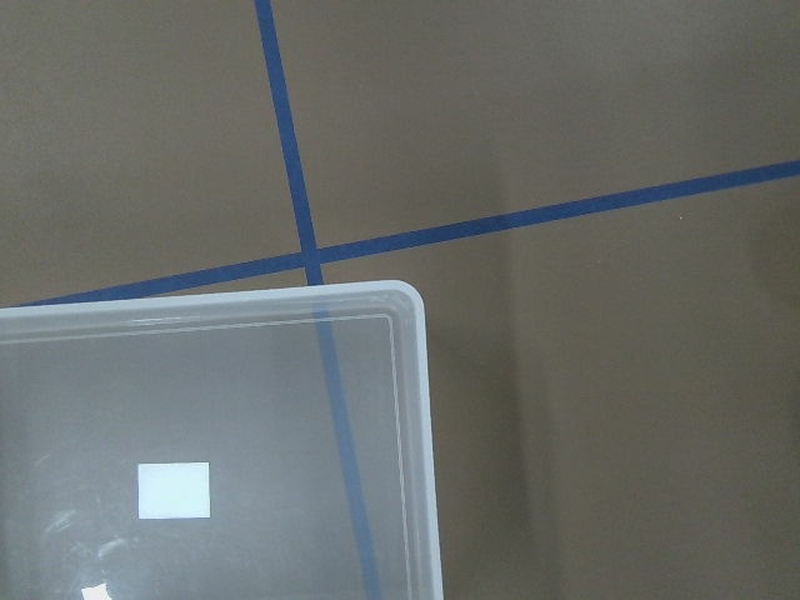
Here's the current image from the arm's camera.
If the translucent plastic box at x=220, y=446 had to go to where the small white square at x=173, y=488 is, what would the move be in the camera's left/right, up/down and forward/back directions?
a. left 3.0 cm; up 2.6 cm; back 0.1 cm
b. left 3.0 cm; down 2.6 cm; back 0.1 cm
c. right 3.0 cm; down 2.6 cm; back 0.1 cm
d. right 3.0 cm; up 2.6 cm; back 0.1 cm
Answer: b
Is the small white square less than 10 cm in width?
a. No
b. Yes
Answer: b
